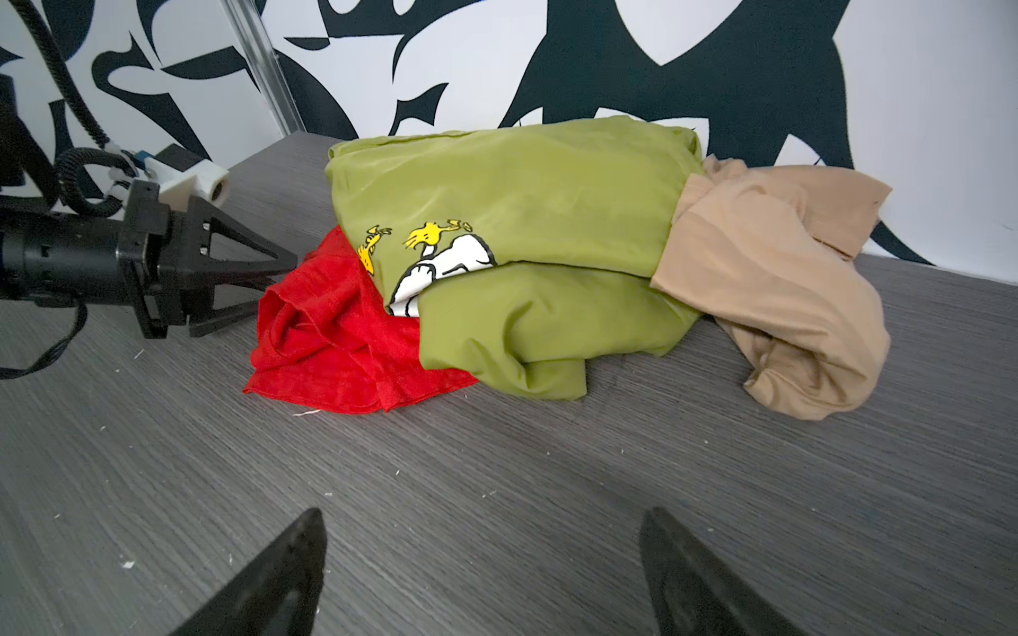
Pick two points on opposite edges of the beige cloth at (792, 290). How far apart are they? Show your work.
Physical span ≈ 13.1 cm
Edge pixels: (652, 277), (879, 299)
Apparent span = sqrt((879 - 652)^2 + (299 - 277)^2) = 228 px
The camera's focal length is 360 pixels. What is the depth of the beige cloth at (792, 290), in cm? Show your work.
Distance = focal length * physical span / apparent span = 360 * 13.1 / 228 = 20.7 cm
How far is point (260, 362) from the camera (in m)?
0.273
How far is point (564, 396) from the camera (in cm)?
22.8
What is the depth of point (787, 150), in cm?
31.7
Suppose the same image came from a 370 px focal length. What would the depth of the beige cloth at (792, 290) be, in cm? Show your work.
Distance = focal length * physical span / apparent span = 370 * 13.1 / 228 = 21.3 cm
